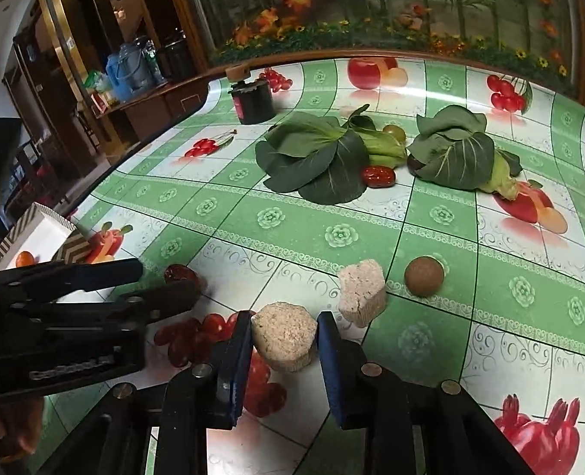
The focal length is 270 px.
Estimate depth: the pale pressed cake located at <285, 341>. Roughly is fine. 11 cm
How far off is the spot at <157, 180> from whoever took this picture? Roughly is fine. 30 cm
In this picture, how far from the camera is the spot at <460, 122>? Roughly is fine. 19 cm
Measure the straight-line distance from the spot at <114, 451> to the pale pressed cake located at <285, 341>. Roughly is fine. 8 cm
